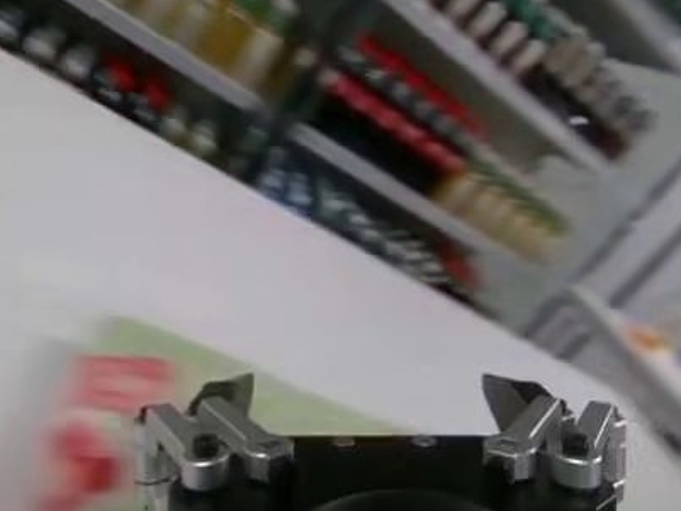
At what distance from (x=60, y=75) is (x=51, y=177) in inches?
35.19

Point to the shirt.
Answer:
(160, 396)

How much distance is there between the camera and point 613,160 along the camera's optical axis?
5.239 ft

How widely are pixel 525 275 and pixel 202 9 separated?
1.126 meters

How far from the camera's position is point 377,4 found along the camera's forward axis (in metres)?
1.088

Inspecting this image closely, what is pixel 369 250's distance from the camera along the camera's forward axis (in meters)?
1.491

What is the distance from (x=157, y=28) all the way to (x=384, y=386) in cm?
97.8

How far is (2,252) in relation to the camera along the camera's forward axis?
0.904 ft

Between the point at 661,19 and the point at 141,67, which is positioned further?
the point at 661,19

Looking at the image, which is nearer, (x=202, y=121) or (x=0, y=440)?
(x=0, y=440)

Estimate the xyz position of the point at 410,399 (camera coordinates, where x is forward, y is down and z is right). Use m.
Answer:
(0.424, 0.109, 0.052)

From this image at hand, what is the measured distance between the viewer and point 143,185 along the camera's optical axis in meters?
0.425

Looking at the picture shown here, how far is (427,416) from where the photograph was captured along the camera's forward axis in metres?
0.421

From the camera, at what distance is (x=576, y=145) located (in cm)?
149.3

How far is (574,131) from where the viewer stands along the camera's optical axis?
4.991ft

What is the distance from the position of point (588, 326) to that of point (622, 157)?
524 mm

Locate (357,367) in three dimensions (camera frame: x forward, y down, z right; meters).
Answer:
(0.413, 0.082, 0.012)

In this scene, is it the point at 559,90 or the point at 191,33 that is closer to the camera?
the point at 191,33
